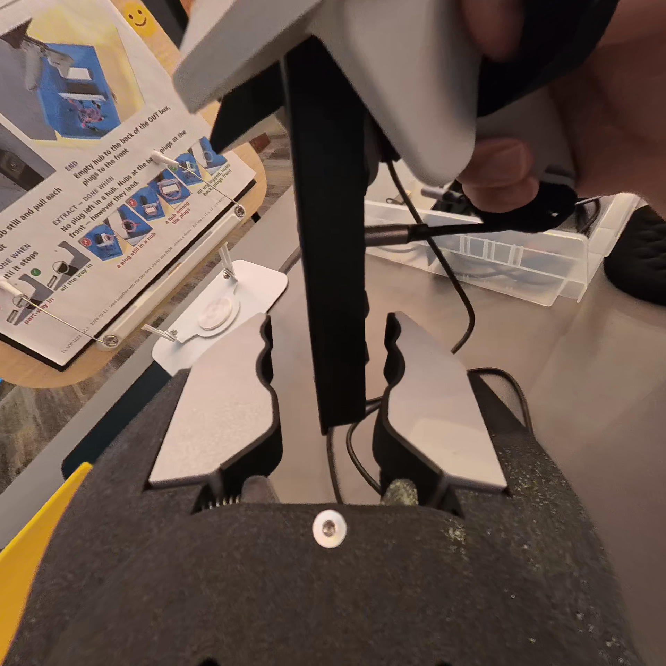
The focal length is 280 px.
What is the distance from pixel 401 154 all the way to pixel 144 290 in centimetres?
30.7

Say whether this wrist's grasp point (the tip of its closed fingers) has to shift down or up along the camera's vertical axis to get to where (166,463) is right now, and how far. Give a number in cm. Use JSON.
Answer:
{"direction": "down", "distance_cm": 3.8}

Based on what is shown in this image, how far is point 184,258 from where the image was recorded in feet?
1.018

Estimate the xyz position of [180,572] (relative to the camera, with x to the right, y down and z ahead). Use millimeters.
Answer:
(-24, 38, 44)

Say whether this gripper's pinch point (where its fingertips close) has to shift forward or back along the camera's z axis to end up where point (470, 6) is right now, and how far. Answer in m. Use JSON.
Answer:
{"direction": "back", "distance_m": 0.084}

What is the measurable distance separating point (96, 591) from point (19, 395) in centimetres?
296.1

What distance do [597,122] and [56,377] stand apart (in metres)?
0.414

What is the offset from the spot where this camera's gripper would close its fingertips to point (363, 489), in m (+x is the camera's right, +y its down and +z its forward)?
(0.029, 0.151, 0.111)

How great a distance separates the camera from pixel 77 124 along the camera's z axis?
249 millimetres

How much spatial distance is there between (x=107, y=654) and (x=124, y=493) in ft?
0.086

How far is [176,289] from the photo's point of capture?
312 mm

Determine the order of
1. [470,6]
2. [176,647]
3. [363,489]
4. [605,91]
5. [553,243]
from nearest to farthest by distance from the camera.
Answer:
[176,647] < [470,6] < [605,91] < [553,243] < [363,489]

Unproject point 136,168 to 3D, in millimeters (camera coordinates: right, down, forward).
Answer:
(-195, -163, 277)

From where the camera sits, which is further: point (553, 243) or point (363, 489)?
point (363, 489)

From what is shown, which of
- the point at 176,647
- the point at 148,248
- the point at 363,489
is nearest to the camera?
the point at 176,647

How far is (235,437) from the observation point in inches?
2.71

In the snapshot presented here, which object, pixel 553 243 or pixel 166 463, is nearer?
pixel 166 463

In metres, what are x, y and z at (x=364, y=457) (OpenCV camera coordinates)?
(0.030, 0.120, 0.269)

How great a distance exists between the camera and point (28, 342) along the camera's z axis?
0.815 feet

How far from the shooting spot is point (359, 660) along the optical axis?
37 millimetres

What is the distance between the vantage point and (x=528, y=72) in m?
0.065

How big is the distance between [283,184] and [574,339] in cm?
236.7

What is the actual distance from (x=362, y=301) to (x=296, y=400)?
25.1 cm

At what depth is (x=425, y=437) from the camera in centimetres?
7.0

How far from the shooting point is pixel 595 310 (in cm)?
26.6

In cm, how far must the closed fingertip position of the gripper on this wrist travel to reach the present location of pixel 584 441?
23.2

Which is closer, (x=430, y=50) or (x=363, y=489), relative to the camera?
(x=430, y=50)
